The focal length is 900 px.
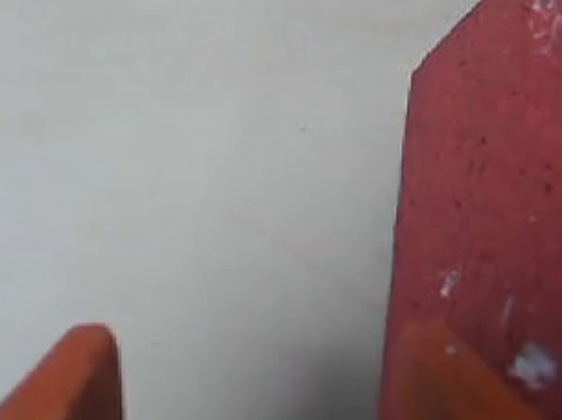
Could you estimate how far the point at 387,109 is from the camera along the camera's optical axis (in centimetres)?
20.9

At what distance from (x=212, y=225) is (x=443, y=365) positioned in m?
0.099

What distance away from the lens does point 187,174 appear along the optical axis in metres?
0.197

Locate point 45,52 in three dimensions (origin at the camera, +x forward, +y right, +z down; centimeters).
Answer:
(19.4, -5.1, -3.4)

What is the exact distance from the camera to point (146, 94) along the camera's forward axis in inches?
7.76

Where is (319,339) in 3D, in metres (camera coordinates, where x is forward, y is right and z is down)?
(0.198, 0.008, 0.028)

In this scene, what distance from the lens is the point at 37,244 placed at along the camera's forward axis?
0.188m

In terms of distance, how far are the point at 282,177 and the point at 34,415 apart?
0.116 metres

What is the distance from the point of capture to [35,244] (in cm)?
18.7

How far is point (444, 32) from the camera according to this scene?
215 mm

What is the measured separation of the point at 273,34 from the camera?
206 millimetres

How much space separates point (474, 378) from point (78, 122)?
0.388ft

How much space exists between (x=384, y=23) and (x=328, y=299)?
0.066m

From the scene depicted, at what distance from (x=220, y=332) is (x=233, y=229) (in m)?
0.022

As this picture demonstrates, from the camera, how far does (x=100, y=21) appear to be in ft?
0.647

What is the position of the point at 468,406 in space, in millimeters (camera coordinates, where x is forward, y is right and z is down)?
(95, 19, 20)

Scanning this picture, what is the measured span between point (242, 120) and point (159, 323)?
0.157 ft

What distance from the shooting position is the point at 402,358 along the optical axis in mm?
115
